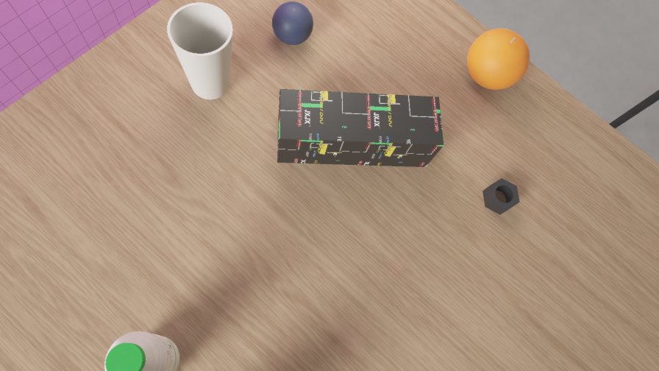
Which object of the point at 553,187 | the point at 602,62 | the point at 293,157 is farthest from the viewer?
the point at 602,62

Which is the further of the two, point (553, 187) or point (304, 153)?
point (553, 187)

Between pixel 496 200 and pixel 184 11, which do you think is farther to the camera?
pixel 496 200

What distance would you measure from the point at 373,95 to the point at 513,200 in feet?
0.746

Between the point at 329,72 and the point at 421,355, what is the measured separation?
39.0cm

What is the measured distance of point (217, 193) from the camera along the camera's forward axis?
60.6cm

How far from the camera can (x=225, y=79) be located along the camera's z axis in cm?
61.6

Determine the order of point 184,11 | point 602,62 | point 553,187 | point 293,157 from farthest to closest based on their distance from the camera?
point 602,62, point 553,187, point 293,157, point 184,11

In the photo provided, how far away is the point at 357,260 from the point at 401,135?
161mm

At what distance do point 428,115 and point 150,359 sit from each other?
403 mm

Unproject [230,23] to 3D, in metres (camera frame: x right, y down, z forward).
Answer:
(-0.112, -0.184, 0.556)

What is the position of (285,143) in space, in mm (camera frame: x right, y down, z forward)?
(-51, -49, 575)

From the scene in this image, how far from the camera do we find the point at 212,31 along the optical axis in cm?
59.6

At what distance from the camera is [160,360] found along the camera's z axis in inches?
17.73

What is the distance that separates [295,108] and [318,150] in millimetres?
58

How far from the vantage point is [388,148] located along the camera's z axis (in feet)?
1.943

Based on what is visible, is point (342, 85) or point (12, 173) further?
point (342, 85)

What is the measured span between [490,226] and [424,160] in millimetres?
123

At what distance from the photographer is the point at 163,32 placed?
673mm

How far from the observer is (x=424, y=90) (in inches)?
27.35

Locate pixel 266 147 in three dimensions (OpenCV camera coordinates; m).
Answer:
(-0.082, -0.049, 0.635)

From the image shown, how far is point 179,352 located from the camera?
540 millimetres

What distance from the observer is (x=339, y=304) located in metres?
0.579
